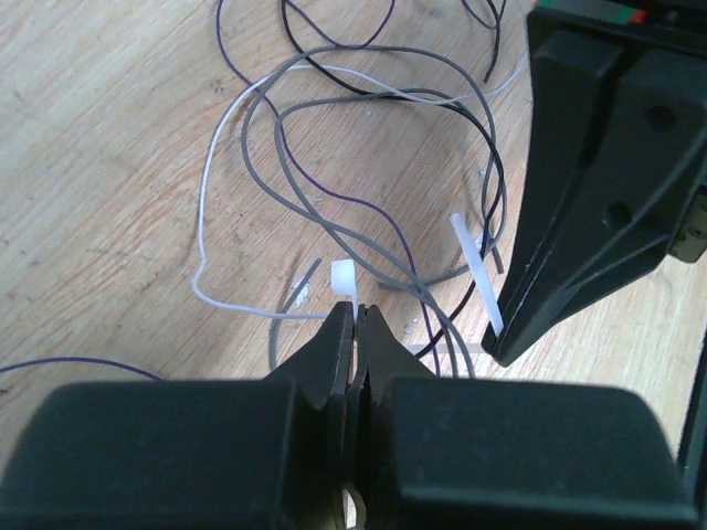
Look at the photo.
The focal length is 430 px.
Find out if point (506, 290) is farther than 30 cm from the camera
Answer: no
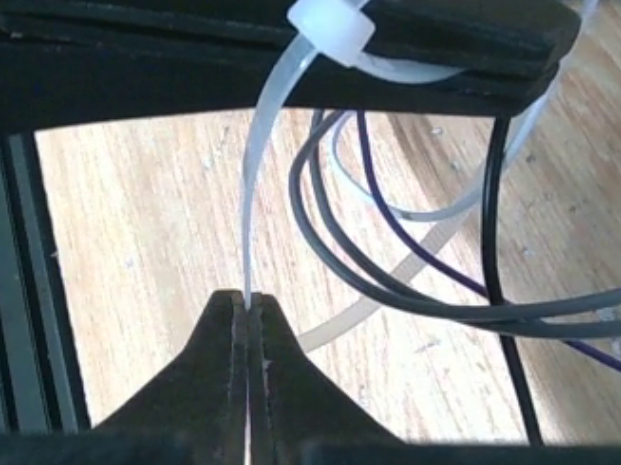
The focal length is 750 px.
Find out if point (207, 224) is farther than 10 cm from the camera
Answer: yes
